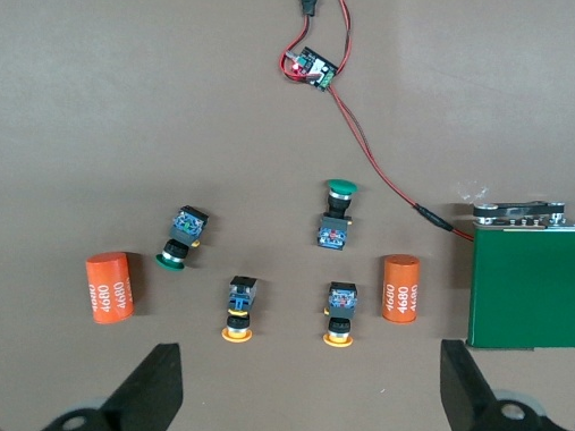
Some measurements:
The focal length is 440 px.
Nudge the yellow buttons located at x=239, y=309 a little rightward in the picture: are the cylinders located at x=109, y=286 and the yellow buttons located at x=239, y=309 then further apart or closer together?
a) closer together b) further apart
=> b)
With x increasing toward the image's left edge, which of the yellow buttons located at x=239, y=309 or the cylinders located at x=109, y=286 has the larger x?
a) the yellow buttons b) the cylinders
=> b)
